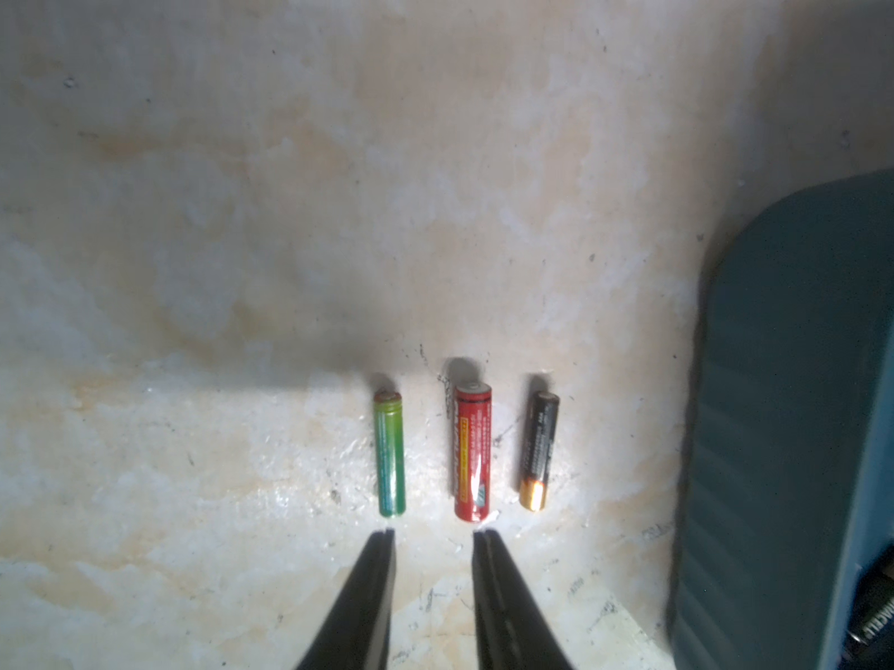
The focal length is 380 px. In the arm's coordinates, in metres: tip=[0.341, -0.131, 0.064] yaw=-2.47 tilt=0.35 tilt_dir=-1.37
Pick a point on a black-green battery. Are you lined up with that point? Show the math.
Black-green battery: pixel (388, 398)
Where the gripper would land: (423, 455)
Gap right in the picture ≈ -0.012 m
Gap up in the picture ≈ 0.025 m
Picture right, in the arm's axes = (cos(yaw), sin(yaw)) = (cos(-2.47), sin(-2.47)) = (-0.783, -0.622)
Picture up, in the arm's axes = (-sin(yaw), cos(yaw)) = (0.622, -0.783)
Move = gap right × picture right + gap up × picture up = -0.012 × (-0.783, -0.622) + 0.025 × (0.622, -0.783) = (0.025, -0.012) m
Goal = tip + move = (0.341, -0.131) + (0.025, -0.012) = (0.366, -0.143) m
Distance to move = √(0.025² + (-0.012)²) = 0.028 m
Lined up (within 0.02 m)? 0.028 ≥ 0.02, so no
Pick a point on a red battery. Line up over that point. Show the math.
Red battery: pixel (470, 394)
Where the gripper would land: (423, 455)
Gap right in the picture ≈ 0.016 m
Gap up in the picture ≈ 0.026 m
Picture right, in the arm's axes = (cos(yaw), sin(yaw)) = (cos(-2.47), sin(-2.47)) = (-0.783, -0.622)
Picture up, in the arm's axes = (-sin(yaw), cos(yaw)) = (0.622, -0.783)
Move = gap right × picture right + gap up × picture up = 0.016 × (-0.783, -0.622) + 0.026 × (0.622, -0.783) = (0.004, -0.030) m
Goal = tip + move = (0.341, -0.131) + (0.004, -0.030) = (0.345, -0.161) m
Distance to move = √(0.004² + (-0.030)²) = 0.030 m
Lined up already (within 0.02 m)? 0.030 ≥ 0.02, so no
